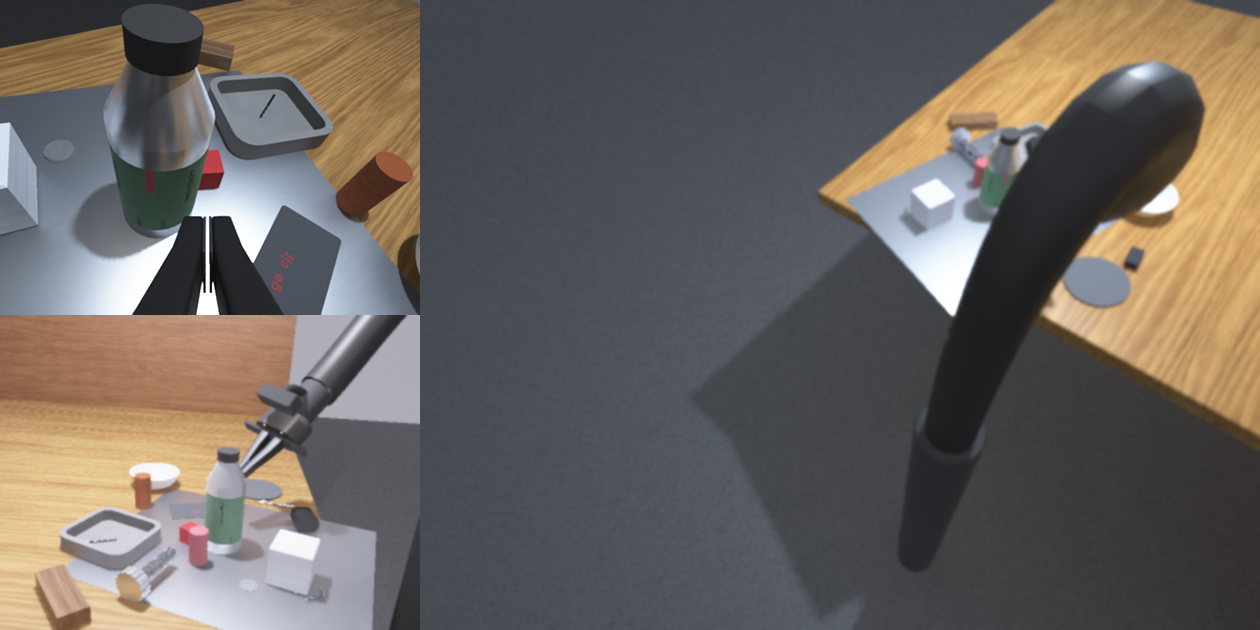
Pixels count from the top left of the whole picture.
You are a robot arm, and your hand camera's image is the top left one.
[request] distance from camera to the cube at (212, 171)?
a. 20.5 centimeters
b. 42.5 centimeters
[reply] a. 20.5 centimeters
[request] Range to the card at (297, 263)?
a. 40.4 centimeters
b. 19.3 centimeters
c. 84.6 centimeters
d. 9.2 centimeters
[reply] b. 19.3 centimeters
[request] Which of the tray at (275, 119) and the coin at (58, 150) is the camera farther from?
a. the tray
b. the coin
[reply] a. the tray
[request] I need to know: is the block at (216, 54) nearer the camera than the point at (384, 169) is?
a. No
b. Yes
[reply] a. No
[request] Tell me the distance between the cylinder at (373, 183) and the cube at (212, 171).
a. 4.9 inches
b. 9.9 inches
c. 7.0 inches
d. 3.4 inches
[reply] a. 4.9 inches
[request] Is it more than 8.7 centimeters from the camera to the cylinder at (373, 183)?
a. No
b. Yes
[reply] b. Yes
